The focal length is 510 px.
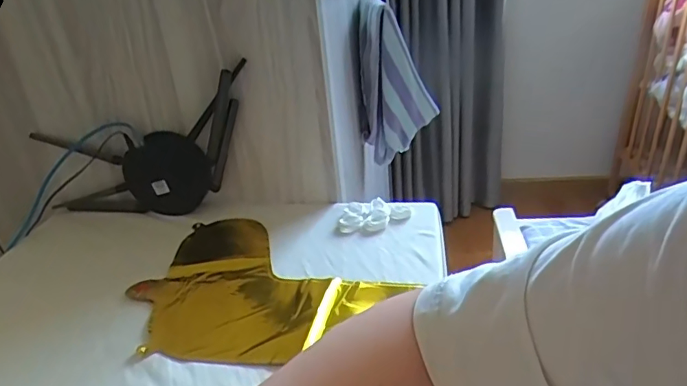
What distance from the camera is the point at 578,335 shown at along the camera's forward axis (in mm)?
281

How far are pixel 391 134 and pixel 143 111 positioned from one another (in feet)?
1.667

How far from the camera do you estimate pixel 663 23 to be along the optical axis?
185.8 centimetres

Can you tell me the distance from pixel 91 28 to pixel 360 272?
0.456 metres

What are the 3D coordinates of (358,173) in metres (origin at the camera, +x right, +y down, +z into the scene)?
(0.033, -0.042, 1.095)

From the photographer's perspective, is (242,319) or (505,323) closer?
(505,323)

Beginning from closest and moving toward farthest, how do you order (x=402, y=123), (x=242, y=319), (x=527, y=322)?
(x=527, y=322), (x=242, y=319), (x=402, y=123)

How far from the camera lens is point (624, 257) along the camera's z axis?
0.832 feet

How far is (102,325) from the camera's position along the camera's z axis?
532 mm

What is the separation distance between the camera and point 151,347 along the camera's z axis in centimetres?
49.2

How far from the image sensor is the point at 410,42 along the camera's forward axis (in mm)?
1658

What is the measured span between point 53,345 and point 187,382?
0.579 ft

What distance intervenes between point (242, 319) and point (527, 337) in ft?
1.034

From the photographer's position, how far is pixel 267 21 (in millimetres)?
608

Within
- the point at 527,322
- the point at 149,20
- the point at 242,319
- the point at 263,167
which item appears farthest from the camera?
the point at 263,167

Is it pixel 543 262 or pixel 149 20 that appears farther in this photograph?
pixel 149 20

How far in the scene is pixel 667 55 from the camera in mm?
1834

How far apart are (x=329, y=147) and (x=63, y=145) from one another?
380mm

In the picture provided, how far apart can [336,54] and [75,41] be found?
41.3cm

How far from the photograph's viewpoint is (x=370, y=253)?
1.951ft

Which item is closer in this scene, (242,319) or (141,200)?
(242,319)

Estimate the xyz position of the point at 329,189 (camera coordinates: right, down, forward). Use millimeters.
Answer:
(-20, -4, 712)

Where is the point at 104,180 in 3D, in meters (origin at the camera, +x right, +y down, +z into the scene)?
(-0.344, -0.017, 0.736)
